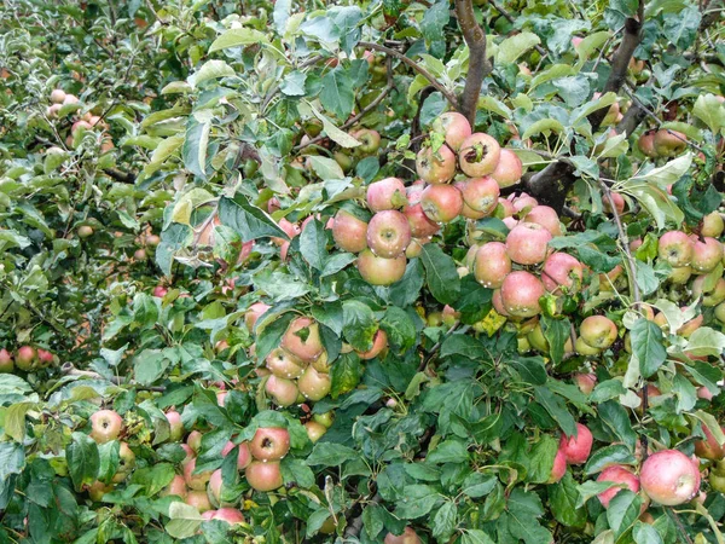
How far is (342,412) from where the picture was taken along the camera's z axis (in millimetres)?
1769

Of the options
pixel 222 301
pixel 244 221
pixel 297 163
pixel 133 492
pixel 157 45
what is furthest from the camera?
pixel 157 45

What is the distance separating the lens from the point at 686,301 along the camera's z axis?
2109 millimetres

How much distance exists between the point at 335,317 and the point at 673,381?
2.07ft

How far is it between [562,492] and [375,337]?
52 centimetres

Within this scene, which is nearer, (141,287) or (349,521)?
(349,521)

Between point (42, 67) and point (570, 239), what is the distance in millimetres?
2346

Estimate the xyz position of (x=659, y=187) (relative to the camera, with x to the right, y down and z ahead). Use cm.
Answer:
(58, -16, 149)

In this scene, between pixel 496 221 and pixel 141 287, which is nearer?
pixel 496 221

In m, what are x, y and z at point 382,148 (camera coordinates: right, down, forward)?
(0.07, -0.41, 2.51)

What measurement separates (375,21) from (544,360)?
3.16ft

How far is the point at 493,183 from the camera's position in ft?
4.46

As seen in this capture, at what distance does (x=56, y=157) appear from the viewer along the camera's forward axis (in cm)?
244

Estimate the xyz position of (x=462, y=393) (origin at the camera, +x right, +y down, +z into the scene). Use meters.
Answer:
(0.21, 0.25, 1.57)

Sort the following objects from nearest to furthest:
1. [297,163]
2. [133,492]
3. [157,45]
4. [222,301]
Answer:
[133,492] < [222,301] < [297,163] < [157,45]

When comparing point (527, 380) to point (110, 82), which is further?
point (110, 82)

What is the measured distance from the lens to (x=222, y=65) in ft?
4.63

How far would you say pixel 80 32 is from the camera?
3449mm

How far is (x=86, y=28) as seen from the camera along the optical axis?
3.61 m

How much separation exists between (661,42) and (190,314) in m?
1.69

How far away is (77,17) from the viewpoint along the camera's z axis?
3402 millimetres

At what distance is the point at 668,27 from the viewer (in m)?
1.81

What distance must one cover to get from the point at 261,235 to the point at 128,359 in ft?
4.02
